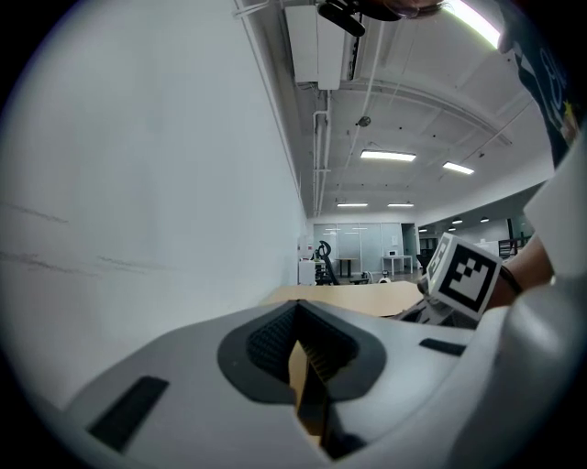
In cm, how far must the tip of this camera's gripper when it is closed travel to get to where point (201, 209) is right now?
35.2

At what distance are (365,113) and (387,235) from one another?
4342 millimetres

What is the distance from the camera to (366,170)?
360.8 cm

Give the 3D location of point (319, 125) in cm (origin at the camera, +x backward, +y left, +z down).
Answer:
(-152.6, -33.2, -143.2)

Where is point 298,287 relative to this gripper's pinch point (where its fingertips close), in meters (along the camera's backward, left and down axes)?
(-0.873, -0.023, 0.337)

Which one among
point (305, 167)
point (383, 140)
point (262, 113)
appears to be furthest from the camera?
point (305, 167)

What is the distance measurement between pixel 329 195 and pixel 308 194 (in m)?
1.17

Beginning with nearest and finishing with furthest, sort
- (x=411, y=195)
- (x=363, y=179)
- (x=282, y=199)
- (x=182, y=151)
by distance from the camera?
(x=182, y=151) → (x=282, y=199) → (x=363, y=179) → (x=411, y=195)

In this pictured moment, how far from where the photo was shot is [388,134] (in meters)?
2.16

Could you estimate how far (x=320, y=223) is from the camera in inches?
198.26

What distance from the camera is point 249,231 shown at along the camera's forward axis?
608 mm

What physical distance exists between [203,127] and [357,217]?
531.0cm

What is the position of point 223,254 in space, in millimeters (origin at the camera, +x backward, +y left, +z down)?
(-416, 230, 64)

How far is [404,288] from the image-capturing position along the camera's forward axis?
0.73 metres

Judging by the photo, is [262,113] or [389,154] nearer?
[262,113]

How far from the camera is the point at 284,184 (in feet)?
4.38

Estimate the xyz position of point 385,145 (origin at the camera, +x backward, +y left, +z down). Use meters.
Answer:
(-2.489, -2.082, -2.046)

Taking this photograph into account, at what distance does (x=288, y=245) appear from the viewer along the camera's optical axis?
1.47m

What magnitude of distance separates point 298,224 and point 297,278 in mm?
909

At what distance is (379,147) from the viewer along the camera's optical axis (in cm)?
259.0

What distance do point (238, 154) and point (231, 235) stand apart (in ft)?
1.08

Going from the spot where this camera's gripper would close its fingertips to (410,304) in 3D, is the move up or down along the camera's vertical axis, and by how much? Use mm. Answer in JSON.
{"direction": "down", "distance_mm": 280}

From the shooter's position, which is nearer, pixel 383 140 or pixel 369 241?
pixel 383 140

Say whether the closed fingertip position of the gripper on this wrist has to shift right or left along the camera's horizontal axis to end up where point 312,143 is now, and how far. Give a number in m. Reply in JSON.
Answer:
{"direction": "right", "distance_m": 0.377}

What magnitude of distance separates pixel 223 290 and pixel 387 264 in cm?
580.2

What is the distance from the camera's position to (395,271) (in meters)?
4.58

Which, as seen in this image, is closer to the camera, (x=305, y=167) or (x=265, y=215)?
(x=265, y=215)
